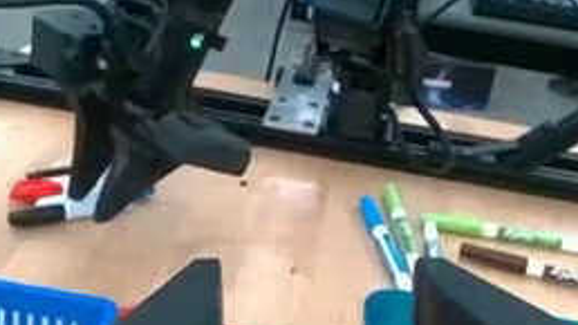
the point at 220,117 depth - 67cm
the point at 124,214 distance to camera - 52cm
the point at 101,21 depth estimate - 44cm
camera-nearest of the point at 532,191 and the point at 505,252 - the point at 505,252
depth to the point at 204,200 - 56cm
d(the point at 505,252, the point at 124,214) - 28cm
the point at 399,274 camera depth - 49cm
